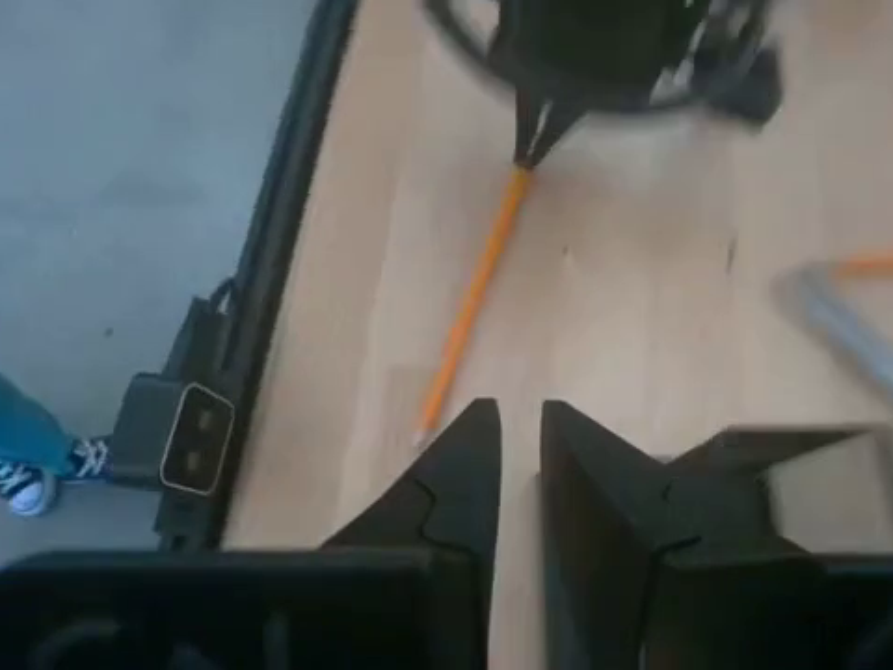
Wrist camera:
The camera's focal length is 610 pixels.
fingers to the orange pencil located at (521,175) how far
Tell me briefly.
The separation between the fingertips and the orange pencil located at (521,175) measures 0.261 m.
